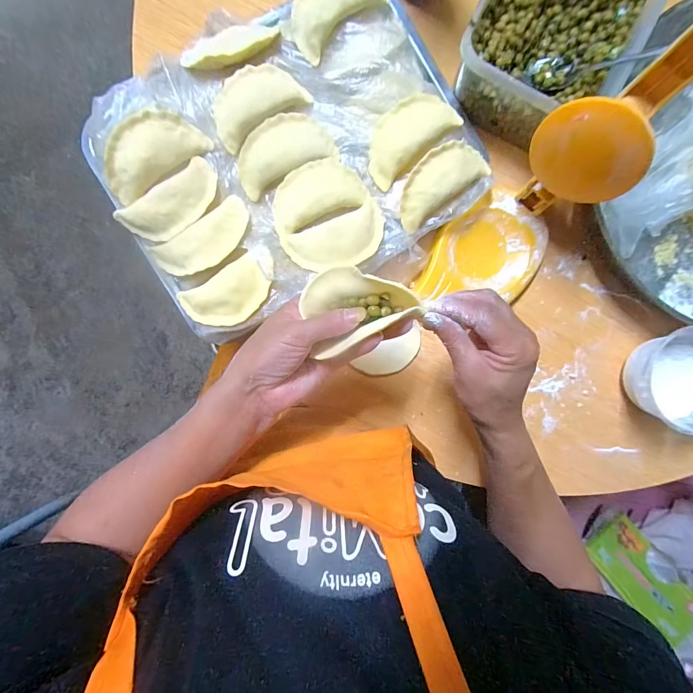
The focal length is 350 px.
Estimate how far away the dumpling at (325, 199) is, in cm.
37.3
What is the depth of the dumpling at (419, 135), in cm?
37.6
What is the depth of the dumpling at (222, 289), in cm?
37.0
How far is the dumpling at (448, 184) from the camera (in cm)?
38.1
